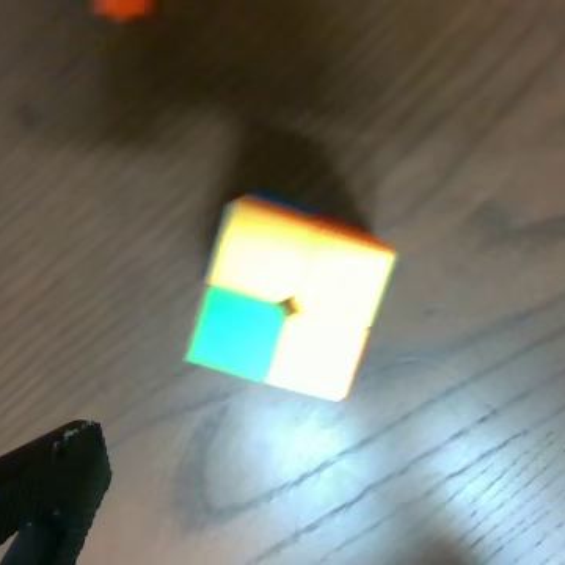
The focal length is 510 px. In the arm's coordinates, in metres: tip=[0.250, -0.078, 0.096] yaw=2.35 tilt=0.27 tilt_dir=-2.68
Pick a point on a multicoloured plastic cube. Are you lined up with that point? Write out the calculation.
Multicoloured plastic cube: at (298, 275)
Spot straight below the gripper: (324, 360)
Gap right in the picture: about -0.007 m
Gap up in the picture: about 0.027 m
Picture right, in the arm's axes = (cos(yaw), sin(yaw)) = (cos(2.35), sin(2.35)) = (-0.703, 0.711)
Picture up, in the arm's axes = (-sin(yaw), cos(yaw)) = (-0.711, -0.703)
Move = gap right * picture right + gap up * picture up = -0.007 * (-0.703, 0.711) + 0.027 * (-0.711, -0.703) = (-0.014, -0.024) m
New position = tip + move = (0.250, -0.078) + (-0.014, -0.024) = (0.236, -0.102) m
Distance to move = sqrt((-0.014)^2 + (-0.024)^2) = 0.028 m
Lined up (within 0.02 m)? 0.028 >= 0.02, so no
